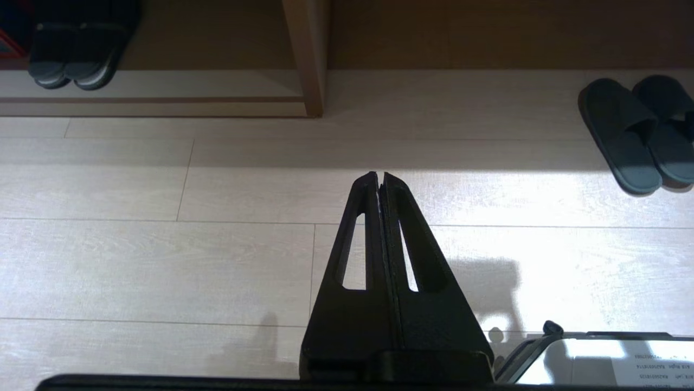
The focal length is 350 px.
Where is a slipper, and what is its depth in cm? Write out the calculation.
Location: (620, 121)
Edge pixels: (598, 79), (657, 188)
Size in pixels = √((657 − 598)² + (188 − 79)²) = 124 px
Actual size ≈ 26.5 cm
Distance = focal length × actual size / size in pixels = 350 × 26.5 / 124 = 74.8 cm
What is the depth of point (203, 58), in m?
0.787
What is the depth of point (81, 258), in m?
0.704
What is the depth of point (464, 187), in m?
0.735
